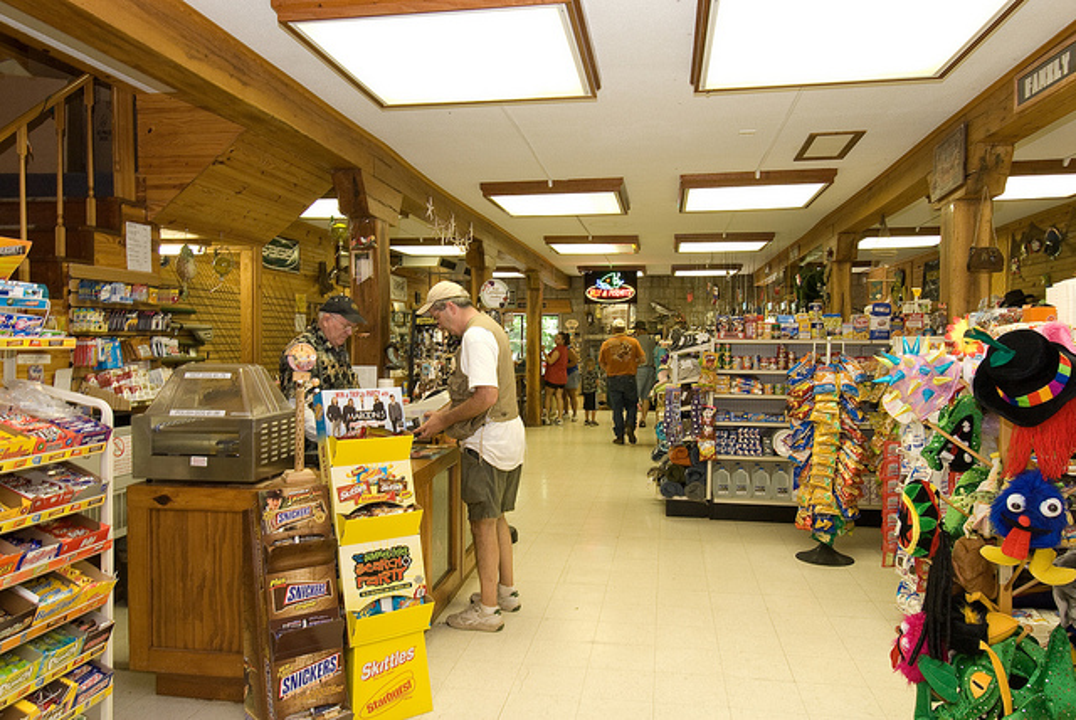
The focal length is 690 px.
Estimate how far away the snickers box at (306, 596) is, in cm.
260.9
